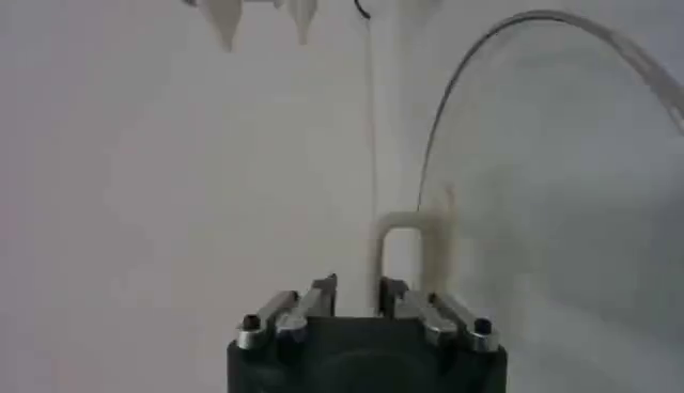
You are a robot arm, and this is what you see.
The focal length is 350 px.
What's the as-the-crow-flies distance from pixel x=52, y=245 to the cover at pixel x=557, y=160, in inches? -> 28.5 in.
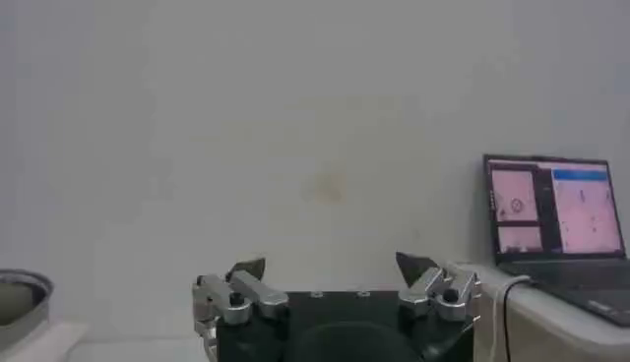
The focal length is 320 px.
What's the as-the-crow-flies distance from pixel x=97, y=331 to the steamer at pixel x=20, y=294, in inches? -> 12.0 in.
